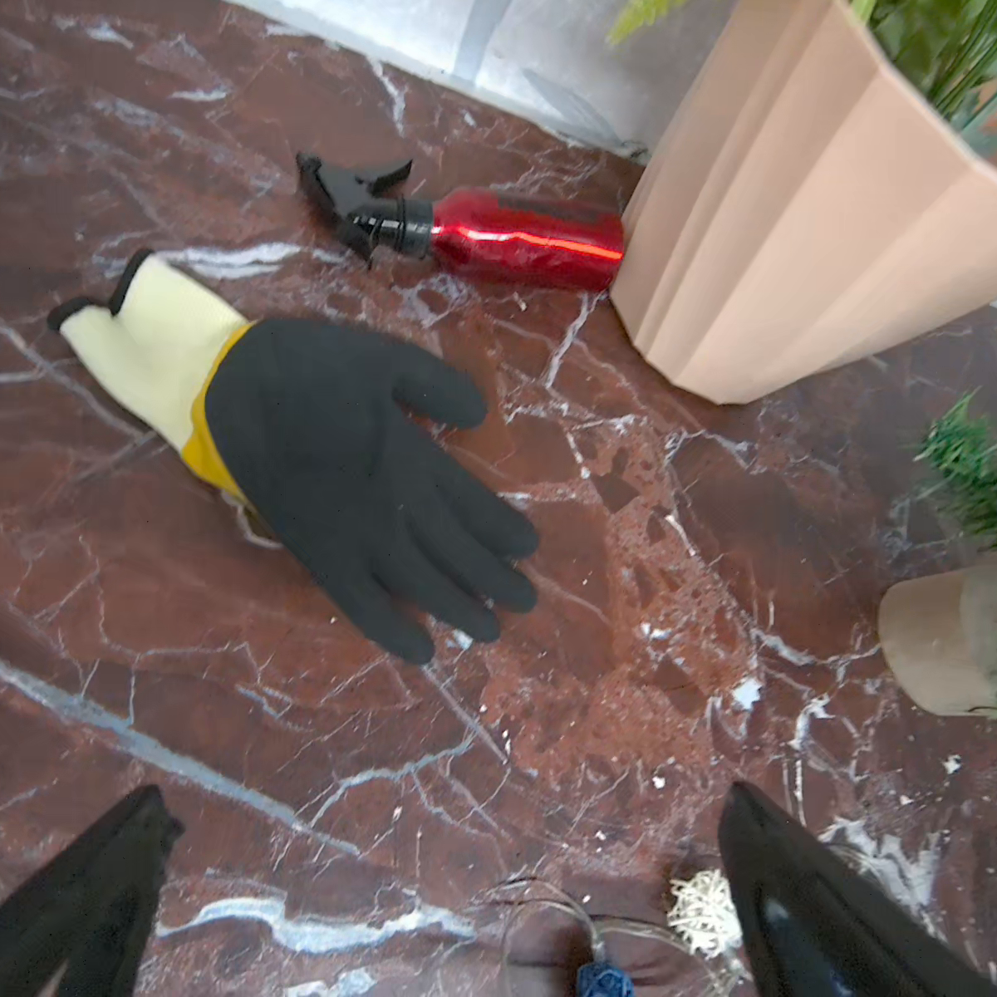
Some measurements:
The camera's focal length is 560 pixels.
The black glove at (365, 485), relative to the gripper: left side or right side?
left

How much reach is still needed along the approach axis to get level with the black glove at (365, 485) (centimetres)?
16.7

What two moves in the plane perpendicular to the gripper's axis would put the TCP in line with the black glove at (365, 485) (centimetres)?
3.4 to the left, then 2.3 down

